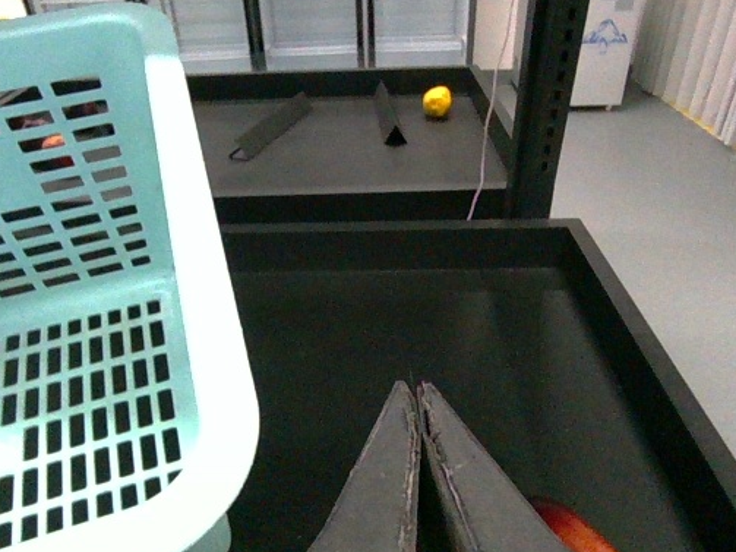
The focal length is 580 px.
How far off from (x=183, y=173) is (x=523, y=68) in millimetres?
660

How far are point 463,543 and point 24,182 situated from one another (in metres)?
0.362

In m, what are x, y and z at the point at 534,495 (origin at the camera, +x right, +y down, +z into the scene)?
(0.156, 0.206, 0.545)

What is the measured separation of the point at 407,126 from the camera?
1355 mm

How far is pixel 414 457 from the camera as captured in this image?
0.263 feet

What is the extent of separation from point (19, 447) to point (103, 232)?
0.473 feet

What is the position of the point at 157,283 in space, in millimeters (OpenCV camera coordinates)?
(-153, 5, 421)

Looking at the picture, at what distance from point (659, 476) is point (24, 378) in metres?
0.555

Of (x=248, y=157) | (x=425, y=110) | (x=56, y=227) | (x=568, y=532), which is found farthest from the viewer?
(x=425, y=110)

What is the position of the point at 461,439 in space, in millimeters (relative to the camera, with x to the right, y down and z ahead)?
(13, 23, 82)

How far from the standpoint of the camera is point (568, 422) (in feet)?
2.053

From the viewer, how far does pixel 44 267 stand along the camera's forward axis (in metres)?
0.398

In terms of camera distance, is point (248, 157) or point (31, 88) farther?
point (248, 157)

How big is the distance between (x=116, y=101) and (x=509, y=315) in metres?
0.588

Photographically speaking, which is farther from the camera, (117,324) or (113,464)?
(117,324)

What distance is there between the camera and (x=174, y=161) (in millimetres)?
231

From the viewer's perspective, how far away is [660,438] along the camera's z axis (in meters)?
0.578

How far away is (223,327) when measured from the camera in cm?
18.4

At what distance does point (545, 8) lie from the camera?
0.721 m

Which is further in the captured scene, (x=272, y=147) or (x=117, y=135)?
(x=272, y=147)

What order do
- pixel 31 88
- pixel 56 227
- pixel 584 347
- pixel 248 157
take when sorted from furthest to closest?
pixel 248 157 → pixel 584 347 → pixel 56 227 → pixel 31 88

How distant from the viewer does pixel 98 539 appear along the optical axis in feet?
0.470

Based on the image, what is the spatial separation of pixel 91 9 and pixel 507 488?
0.328 meters
